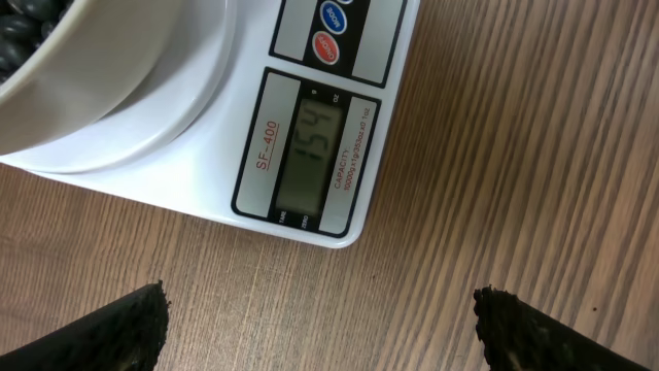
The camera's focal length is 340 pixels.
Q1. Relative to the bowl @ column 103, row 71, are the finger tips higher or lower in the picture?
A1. Lower

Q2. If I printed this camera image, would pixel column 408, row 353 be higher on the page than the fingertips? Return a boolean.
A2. False

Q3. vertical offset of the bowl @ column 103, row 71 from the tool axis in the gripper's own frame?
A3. 0.061 meters up

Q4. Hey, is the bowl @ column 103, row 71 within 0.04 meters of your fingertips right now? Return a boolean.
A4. False

